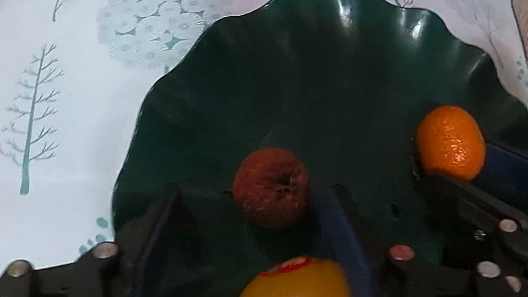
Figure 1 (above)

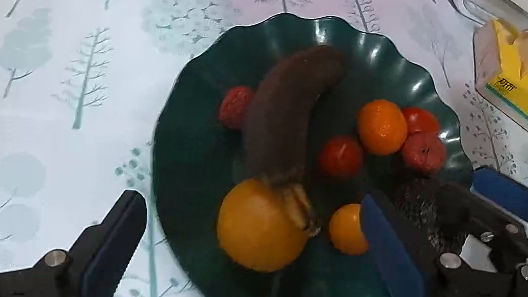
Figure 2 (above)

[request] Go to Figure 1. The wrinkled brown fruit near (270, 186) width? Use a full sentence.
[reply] Edge to edge, the wrinkled brown fruit near (270, 186) spans 1.2 in.
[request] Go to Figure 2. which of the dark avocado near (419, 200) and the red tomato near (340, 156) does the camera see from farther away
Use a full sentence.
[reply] Given the dark avocado near (419, 200) and the red tomato near (340, 156), the farther one from the lens is the red tomato.
